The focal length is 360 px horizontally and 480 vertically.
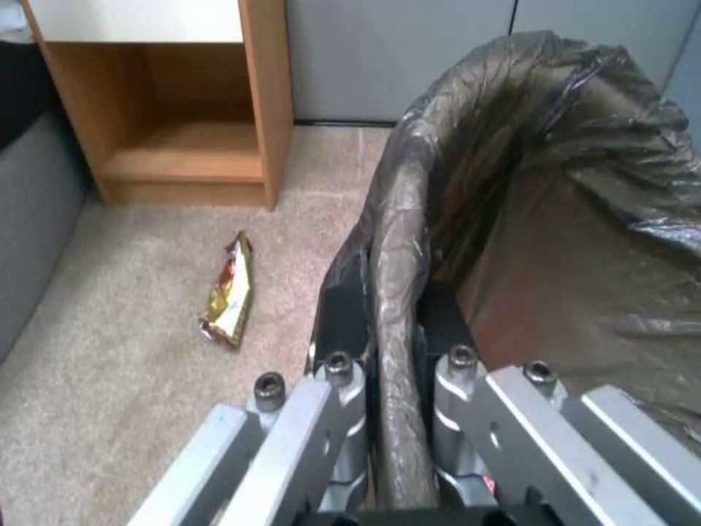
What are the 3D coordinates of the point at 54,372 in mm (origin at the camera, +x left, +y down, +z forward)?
(473, 128, 572)

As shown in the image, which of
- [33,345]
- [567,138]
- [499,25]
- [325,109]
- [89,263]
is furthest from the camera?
[325,109]

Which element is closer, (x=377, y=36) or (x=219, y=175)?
(x=219, y=175)

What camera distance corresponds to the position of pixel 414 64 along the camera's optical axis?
0.97m

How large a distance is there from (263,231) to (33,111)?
0.44 meters

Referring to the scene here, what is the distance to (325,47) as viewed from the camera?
3.136 feet

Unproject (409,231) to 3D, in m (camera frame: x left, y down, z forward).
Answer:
(-0.021, -0.009, 0.122)

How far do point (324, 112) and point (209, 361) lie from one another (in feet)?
2.22

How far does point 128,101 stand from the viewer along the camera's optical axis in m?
0.87

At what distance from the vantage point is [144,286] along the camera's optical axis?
0.69m

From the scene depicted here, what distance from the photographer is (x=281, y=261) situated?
2.409ft

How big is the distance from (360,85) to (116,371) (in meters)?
0.79

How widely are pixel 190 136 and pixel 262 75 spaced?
1.001 ft

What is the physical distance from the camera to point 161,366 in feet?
1.93

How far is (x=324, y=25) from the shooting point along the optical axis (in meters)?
0.93

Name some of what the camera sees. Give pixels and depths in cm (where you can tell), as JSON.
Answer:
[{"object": "trash bin", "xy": [511, 189]}, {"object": "yellow snack wrapper", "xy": [230, 292], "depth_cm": 64.6}, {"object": "carpet", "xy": [109, 380], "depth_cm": 56.8}, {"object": "wooden nightstand", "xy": [182, 110], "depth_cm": 98.2}]

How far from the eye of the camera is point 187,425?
1.740ft

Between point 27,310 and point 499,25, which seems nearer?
point 27,310
